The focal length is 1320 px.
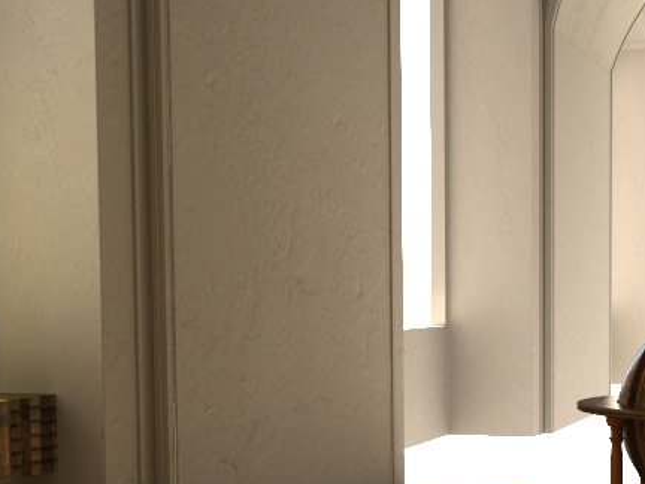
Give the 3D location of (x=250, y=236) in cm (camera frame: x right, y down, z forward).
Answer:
(-39, -2, 733)

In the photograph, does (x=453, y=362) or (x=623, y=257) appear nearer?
(x=453, y=362)

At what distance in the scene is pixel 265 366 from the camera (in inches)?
293

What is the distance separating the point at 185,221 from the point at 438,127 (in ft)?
24.1

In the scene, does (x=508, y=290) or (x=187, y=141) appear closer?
(x=187, y=141)

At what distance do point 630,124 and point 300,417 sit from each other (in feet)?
46.5

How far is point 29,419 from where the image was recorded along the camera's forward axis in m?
6.02

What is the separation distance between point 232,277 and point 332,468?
1786 millimetres

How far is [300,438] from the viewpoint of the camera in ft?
25.8

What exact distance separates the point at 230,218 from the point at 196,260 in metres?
0.45

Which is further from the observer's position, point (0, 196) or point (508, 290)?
point (508, 290)

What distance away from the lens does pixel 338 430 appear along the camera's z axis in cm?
840

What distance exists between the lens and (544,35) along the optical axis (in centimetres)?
1382

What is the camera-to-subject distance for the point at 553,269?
13757 mm

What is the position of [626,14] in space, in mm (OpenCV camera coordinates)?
(3689, -2748, 16253)

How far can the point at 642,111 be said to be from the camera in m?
20.8

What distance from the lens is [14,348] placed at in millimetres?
6311

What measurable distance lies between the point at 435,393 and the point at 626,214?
8.61 metres

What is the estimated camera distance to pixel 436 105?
1373cm

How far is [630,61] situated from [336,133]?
44.0 feet

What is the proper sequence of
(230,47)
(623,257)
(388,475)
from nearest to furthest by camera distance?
1. (230,47)
2. (388,475)
3. (623,257)

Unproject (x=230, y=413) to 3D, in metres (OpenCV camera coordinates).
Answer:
(-0.49, 0.91, 7.05)

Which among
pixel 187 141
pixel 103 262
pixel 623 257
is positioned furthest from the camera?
pixel 623 257
